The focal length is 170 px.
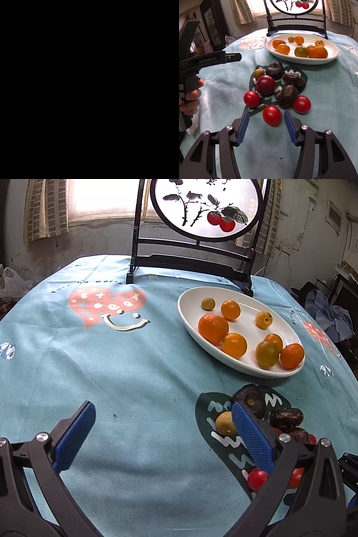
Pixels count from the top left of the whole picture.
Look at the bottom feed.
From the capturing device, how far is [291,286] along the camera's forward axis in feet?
3.614

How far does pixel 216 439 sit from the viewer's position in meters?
0.164

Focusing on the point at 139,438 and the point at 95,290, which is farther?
the point at 95,290

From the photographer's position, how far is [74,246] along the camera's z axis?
2.529 feet

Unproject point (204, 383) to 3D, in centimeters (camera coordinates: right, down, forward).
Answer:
(3.2, 3.1, 20.7)

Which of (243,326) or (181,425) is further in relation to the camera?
(243,326)

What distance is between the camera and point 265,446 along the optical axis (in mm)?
70

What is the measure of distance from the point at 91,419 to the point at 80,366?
0.109m

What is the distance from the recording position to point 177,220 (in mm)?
345

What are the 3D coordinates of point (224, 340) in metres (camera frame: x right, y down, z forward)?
(0.062, -0.024, 0.223)

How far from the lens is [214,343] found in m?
0.251

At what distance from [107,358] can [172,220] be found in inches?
16.06

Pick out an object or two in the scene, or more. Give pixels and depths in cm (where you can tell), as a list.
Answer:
- white oval plate [191, 300]: 31.4 cm
- round painted screen [207, 207]
- small yellow-green fruit [225, 423]: 15.8 cm

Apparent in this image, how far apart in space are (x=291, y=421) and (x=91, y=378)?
0.243m

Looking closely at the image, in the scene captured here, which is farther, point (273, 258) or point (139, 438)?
point (273, 258)

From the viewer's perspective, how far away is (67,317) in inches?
9.26

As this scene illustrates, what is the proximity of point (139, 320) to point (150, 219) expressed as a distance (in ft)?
2.963

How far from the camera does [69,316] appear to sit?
23.8cm
